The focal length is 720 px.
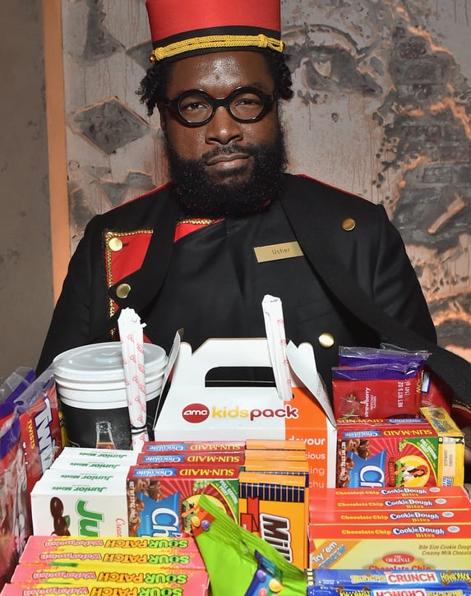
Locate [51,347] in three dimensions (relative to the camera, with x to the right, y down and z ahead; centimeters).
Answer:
(-37, 10, 144)

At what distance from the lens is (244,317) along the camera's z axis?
58.3 inches

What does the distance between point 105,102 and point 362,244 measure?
1430mm

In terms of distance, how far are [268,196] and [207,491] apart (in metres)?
0.86

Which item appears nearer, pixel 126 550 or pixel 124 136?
pixel 126 550

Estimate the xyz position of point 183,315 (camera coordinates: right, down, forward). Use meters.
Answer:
(-0.11, 0.04, 1.48)

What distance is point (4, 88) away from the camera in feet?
8.05

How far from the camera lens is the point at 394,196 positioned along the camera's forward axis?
102 inches

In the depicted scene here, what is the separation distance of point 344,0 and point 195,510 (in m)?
2.18

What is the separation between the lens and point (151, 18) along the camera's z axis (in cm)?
140

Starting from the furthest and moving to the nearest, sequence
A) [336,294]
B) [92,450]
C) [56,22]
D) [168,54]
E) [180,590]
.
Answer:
[56,22], [168,54], [336,294], [92,450], [180,590]

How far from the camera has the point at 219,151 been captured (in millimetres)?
1370

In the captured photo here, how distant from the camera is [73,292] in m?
1.53

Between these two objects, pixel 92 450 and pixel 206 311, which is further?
pixel 206 311

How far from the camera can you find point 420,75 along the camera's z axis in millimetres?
2493

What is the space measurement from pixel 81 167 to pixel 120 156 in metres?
0.15

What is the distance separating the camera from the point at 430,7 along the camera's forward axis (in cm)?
246

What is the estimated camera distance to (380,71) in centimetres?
250

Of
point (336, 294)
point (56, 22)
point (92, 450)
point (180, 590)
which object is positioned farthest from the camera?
point (56, 22)

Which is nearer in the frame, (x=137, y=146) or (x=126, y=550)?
(x=126, y=550)

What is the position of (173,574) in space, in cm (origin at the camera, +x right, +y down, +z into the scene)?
(-6, 26, 66)

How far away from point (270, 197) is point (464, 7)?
1.39 meters

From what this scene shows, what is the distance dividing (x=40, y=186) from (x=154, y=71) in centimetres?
126
